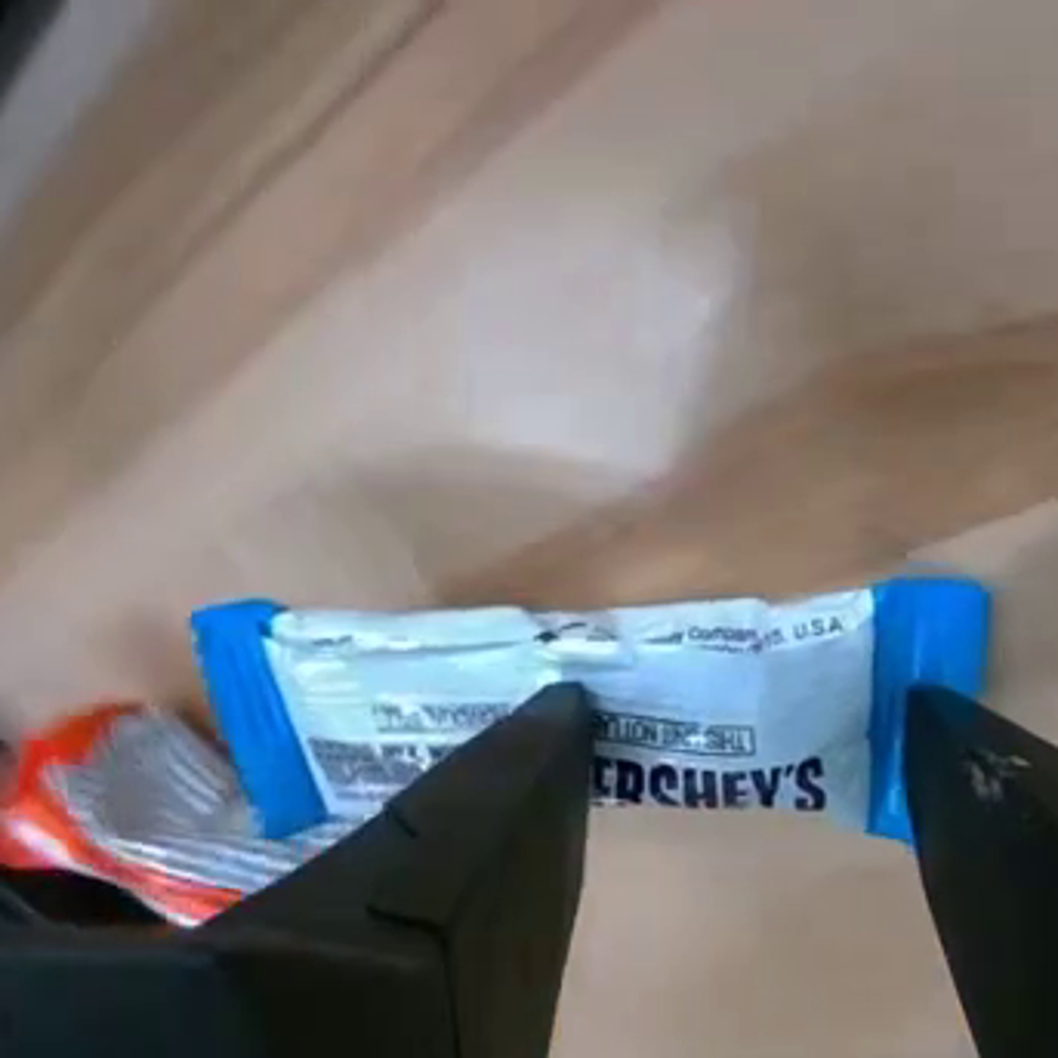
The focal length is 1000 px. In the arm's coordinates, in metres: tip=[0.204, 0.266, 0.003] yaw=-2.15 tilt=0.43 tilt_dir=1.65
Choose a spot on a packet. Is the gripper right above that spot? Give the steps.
Packet: pixel (744, 689)
Spot straight below the gripper: (758, 737)
Error right in the image: about -0.001 m
Error up in the image: about 0.009 m
Image right, in the arm's axes = (cos(yaw), sin(yaw)) = (cos(-2.15), sin(-2.15)) = (-0.547, -0.837)
Image up, in the arm's axes = (-sin(yaw), cos(yaw)) = (0.837, -0.547)
Move = error right * image right + error up * image up = -0.001 * (-0.547, -0.837) + 0.009 * (0.837, -0.547) = (0.008, -0.004) m
Target = tip + move = (0.204, 0.266) + (0.008, -0.004) = (0.212, 0.262) m
Length of the move = sqrt(0.008^2 + (-0.004)^2) = 0.009 m
Lined up (within 0.02 m)? 0.009 < 0.02, so yes
